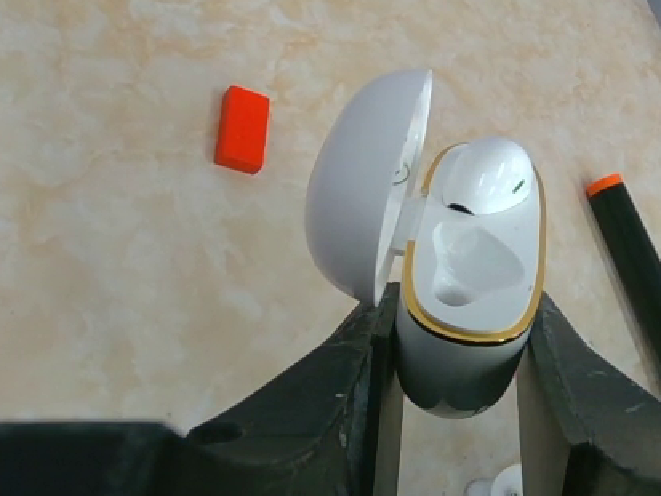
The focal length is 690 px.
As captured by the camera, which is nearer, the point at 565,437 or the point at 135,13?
the point at 565,437

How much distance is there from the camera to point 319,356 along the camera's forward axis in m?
0.104

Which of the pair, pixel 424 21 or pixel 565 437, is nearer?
pixel 565 437

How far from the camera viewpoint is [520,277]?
0.343 feet

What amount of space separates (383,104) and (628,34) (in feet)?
2.461

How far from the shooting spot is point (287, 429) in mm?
77

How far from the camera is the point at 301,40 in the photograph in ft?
1.611

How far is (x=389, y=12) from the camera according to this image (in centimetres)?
54.7

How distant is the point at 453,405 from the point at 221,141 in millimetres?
329

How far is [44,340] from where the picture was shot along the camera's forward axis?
0.350 m

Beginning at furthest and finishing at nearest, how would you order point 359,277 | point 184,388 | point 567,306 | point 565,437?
1. point 567,306
2. point 184,388
3. point 359,277
4. point 565,437

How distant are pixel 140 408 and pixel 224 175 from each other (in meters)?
0.141

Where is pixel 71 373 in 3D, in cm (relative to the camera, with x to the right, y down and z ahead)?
(-11.8, 5.8, 35.0)

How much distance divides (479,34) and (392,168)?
53.7 centimetres

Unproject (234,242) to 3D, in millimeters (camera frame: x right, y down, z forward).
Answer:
(-53, -4, 414)

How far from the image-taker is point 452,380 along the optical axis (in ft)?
0.359

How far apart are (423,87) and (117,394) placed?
0.281m

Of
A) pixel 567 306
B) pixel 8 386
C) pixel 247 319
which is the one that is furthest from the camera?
pixel 567 306

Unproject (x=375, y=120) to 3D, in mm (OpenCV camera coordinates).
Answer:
(8, -21, 113)

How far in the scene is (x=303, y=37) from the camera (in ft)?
1.613

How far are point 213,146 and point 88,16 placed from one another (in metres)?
0.099

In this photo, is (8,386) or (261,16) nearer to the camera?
(8,386)

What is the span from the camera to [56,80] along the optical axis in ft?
1.295
